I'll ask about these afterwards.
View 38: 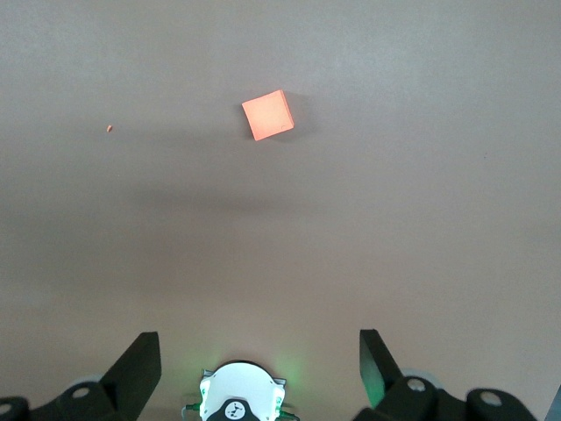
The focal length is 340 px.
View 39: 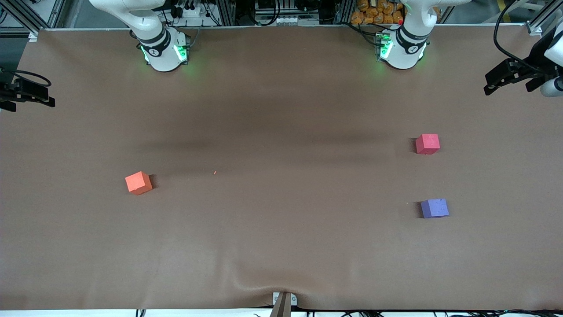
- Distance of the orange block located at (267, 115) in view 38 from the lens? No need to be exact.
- Somewhere near 52 centimetres.
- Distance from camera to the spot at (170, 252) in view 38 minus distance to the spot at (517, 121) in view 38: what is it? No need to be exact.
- The gap is 12 centimetres.
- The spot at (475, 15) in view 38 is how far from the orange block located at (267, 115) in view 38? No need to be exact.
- Estimated: 35 centimetres.
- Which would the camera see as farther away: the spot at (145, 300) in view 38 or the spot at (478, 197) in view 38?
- The spot at (145, 300) in view 38 sits farther back.
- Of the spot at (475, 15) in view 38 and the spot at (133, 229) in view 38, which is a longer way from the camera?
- The more distant is the spot at (133, 229) in view 38.
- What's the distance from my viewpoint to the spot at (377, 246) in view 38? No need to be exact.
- Maybe 64 centimetres.
